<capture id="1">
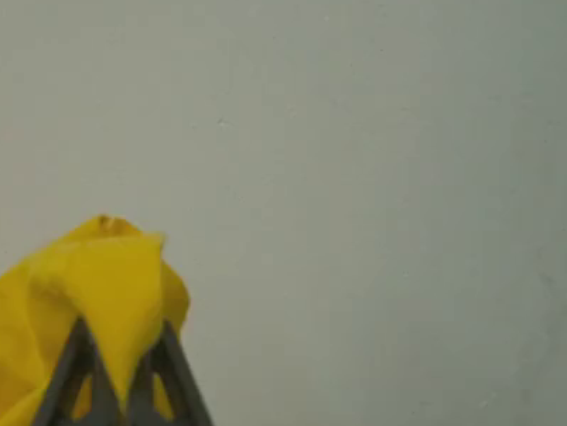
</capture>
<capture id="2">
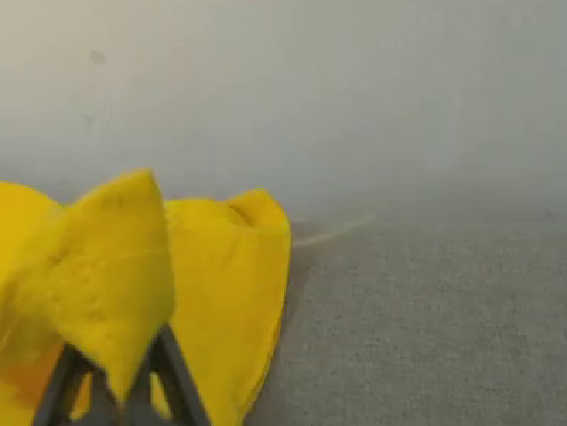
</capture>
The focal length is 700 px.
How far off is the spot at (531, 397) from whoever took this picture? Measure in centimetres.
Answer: I'd say 27.8 centimeters.
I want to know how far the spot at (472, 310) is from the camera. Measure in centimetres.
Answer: The depth is 31.4 centimeters.
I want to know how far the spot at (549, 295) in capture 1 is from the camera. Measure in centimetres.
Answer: The spot at (549, 295) in capture 1 sits about 27.1 centimeters away.
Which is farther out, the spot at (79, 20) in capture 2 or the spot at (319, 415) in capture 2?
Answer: That would be the spot at (79, 20) in capture 2.
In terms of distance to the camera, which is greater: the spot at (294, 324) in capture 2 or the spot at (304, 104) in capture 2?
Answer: That would be the spot at (304, 104) in capture 2.
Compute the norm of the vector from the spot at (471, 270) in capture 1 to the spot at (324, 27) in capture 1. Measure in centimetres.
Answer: The distance is about 10.0 centimeters.
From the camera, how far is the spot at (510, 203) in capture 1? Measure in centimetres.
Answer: Approximately 26.4 centimeters.
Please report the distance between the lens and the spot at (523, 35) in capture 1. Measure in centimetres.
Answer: That's 25.4 centimeters.
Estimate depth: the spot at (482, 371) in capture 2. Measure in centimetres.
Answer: The spot at (482, 371) in capture 2 sits about 28.7 centimeters away.
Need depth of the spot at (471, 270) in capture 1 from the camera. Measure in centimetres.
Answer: It's roughly 26.7 centimeters from the lens.
